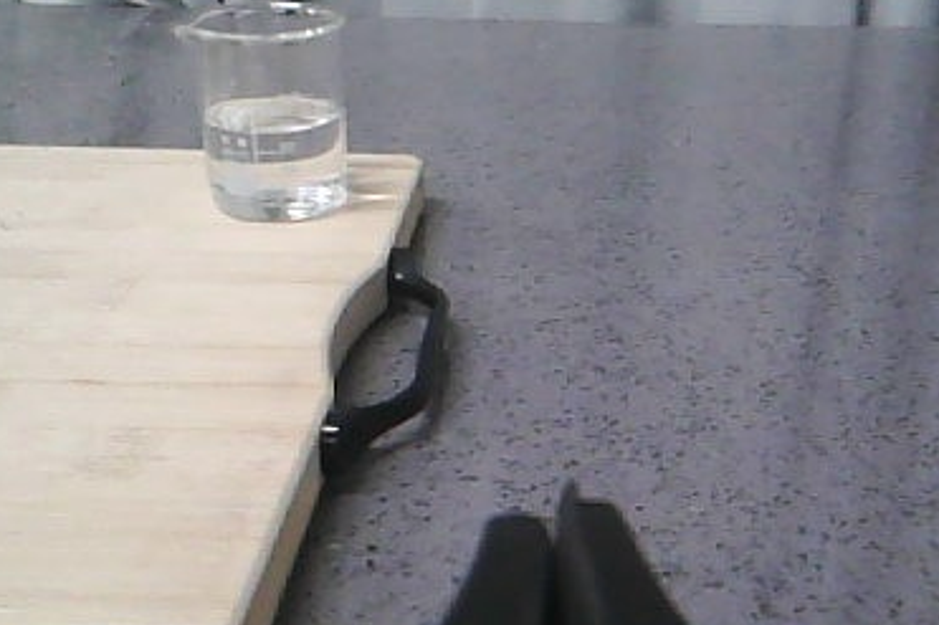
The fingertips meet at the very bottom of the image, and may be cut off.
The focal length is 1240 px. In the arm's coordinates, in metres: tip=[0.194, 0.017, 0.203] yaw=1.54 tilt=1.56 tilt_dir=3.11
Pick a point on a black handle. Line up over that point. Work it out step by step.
Black handle: at (348, 428)
Where the gripper would land: below the image
Error right in the image ≈ -0.051 m
Error up in the image ≈ 0.157 m
Image right, in the arm's axes = (cos(yaw), sin(yaw)) = (cos(1.54), sin(1.54)) = (0.031, 1.000)
Image up, in the arm's axes = (-sin(yaw), cos(yaw)) = (-1.000, 0.031)
Move = error right × image right + error up × image up = -0.051 × (0.031, 1.000) + 0.157 × (-1.000, 0.031) = (-0.159, -0.046) m
New position = tip + move = (0.194, 0.017) + (-0.159, -0.046) = (0.035, -0.029) m
Length of the move = √((-0.159)² + (-0.046)²) = 0.166 m
Lined up to begin with (within 0.02 m)? 0.166 ≥ 0.02, so no
